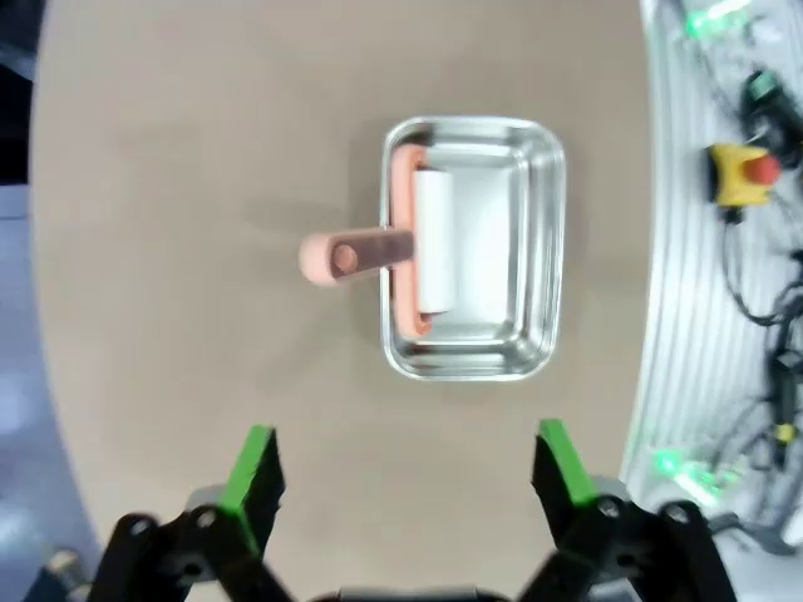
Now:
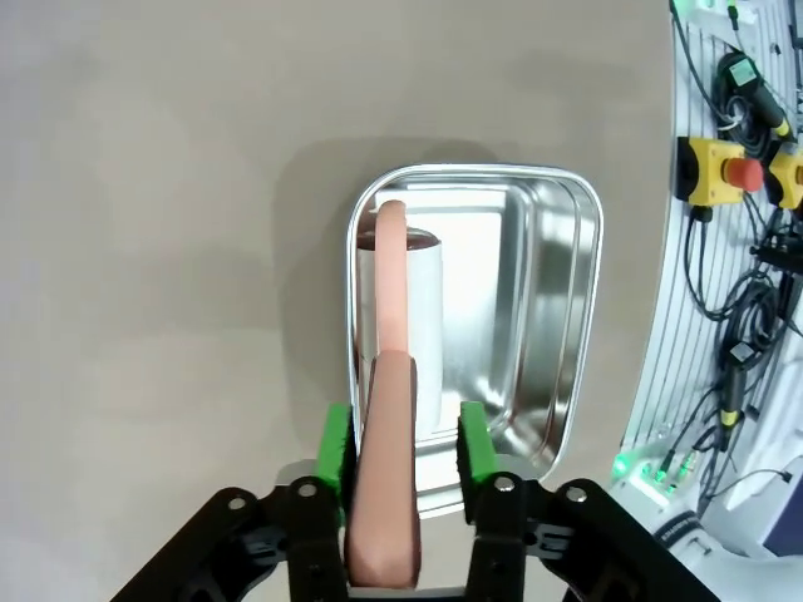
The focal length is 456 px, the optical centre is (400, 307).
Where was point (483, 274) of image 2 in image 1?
[496, 215]
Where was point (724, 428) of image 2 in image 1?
[778, 443]
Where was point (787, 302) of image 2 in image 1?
out of view
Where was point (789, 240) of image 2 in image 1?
out of view
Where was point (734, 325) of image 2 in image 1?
[784, 333]
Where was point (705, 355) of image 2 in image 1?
[753, 362]
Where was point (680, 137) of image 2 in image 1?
[707, 147]
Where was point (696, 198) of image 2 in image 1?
[722, 199]
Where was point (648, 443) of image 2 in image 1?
[695, 445]
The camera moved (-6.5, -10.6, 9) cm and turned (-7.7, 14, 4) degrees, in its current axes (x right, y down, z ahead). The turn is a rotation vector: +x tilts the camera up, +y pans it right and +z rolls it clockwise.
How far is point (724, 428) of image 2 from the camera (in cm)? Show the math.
Match in image 1: (778, 443)
Lens distortion: too large to triangulate
Depth by eye ≈ 64.8 cm
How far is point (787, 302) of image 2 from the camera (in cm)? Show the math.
Match in image 1: out of view, so can't triangulate
Depth by eye ≈ 60.6 cm
